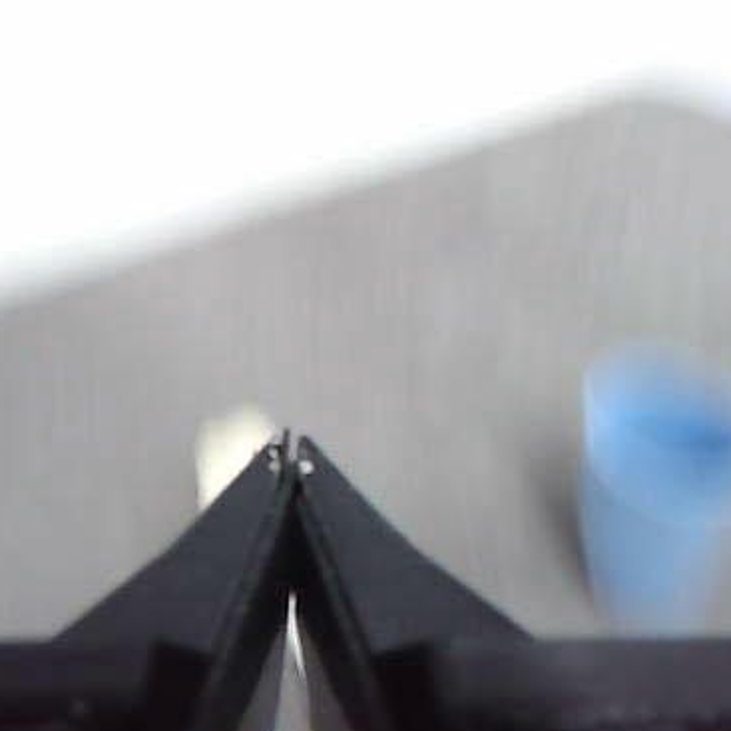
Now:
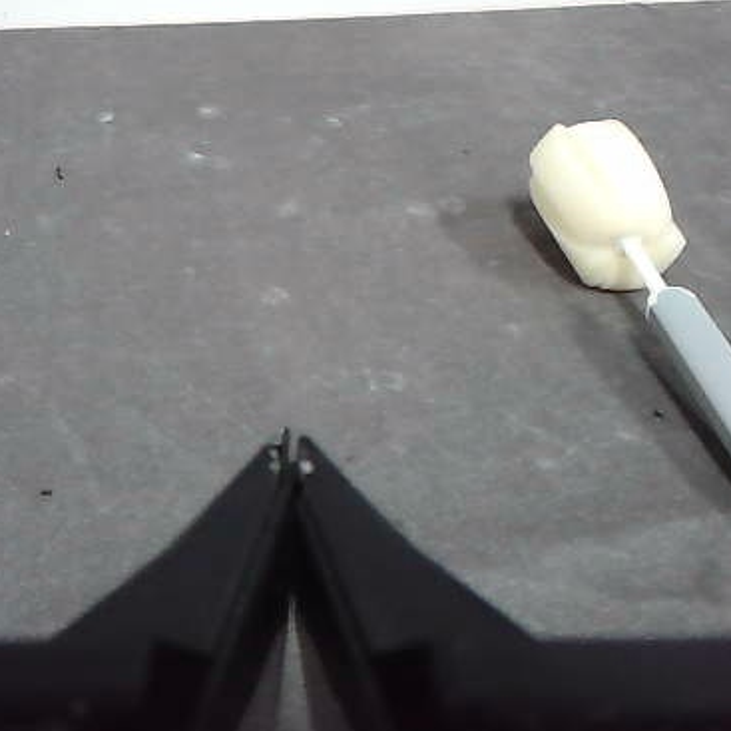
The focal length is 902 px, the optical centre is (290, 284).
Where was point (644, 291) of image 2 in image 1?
hidden
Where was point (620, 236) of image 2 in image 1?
hidden
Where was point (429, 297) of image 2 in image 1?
hidden
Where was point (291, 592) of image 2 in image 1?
on the gripper
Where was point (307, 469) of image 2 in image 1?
on the gripper
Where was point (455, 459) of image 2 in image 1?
out of view
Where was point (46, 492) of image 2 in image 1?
out of view
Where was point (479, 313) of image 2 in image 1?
hidden
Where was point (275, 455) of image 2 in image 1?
on the gripper
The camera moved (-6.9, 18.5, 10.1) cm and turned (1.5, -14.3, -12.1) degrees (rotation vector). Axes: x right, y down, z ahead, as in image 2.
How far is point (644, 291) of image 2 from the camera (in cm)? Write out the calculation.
In image 1: hidden, so can't triangulate
Estimated depth: about 40.5 cm
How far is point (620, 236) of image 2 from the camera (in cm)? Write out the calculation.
In image 1: hidden, so can't triangulate
Estimated depth: about 38.5 cm
